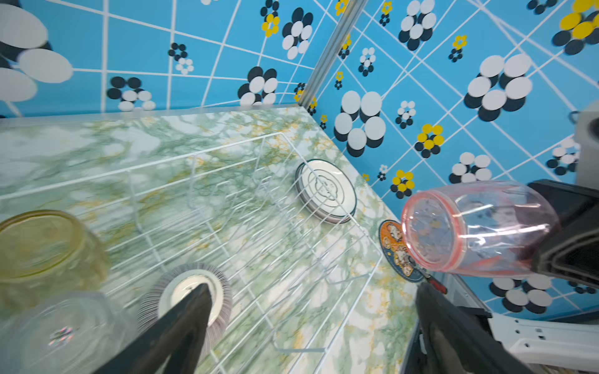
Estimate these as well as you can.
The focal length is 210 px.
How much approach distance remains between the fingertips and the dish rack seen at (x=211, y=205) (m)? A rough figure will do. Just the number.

0.29

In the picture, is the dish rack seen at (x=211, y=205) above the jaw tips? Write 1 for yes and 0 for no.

1

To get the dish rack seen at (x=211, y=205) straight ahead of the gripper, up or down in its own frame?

down

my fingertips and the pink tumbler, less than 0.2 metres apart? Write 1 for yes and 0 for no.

1

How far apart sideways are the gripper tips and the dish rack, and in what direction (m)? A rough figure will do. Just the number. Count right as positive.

-0.20

